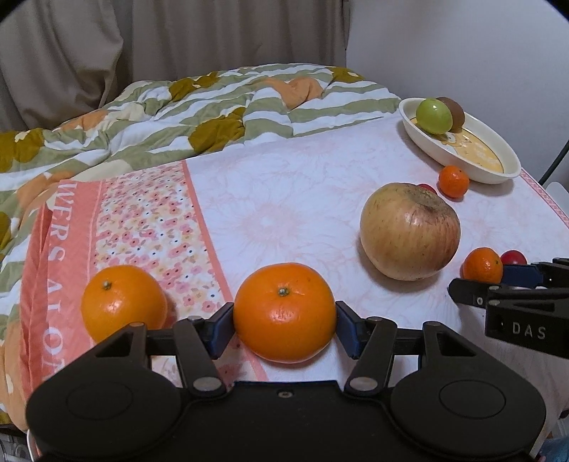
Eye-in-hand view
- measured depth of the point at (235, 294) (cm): 18
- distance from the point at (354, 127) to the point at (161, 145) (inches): 20
